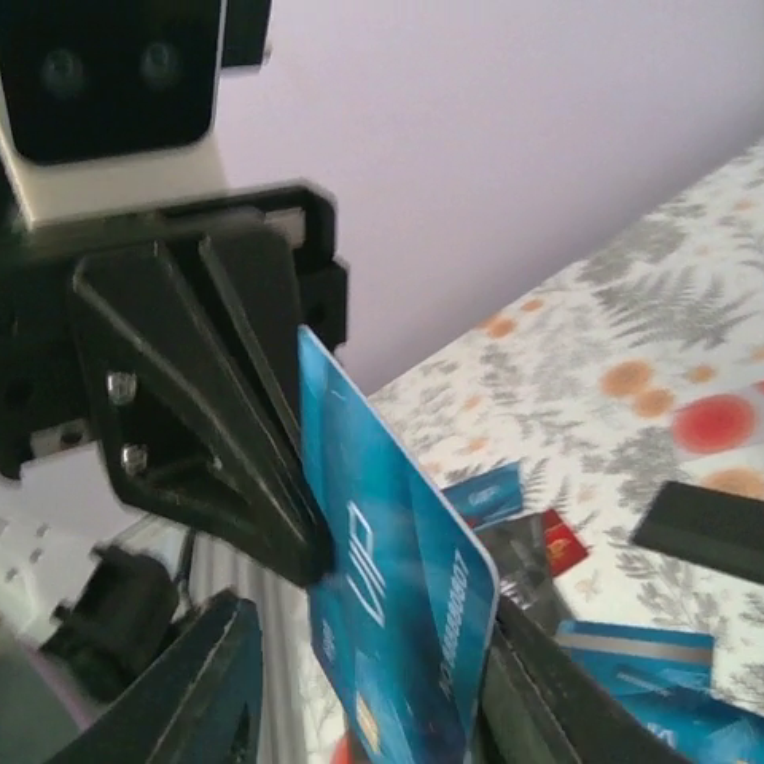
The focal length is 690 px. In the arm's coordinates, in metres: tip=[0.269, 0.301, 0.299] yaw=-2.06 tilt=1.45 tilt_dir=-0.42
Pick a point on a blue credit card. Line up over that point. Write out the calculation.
Blue credit card: pixel (403, 600)
Going straight down, the gripper lands at: (401, 662)
Gap right in the image ≈ 0.005 m
Gap up in the image ≈ 0.004 m
Image right, in the arm's axes = (cos(yaw), sin(yaw)) = (cos(-2.06), sin(-2.06)) = (-0.470, -0.883)
Image up, in the arm's axes = (-sin(yaw), cos(yaw)) = (0.883, -0.470)
Move = gap right × image right + gap up × image up = 0.005 × (-0.470, -0.883) + 0.004 × (0.883, -0.470) = (0.001, -0.006) m
New position = tip + move = (0.269, 0.301) + (0.001, -0.006) = (0.270, 0.295) m
Distance to move = √(0.001² + (-0.006)²) = 0.006 m
Already lined up (within 0.02 m)? 0.006 < 0.02, so yes
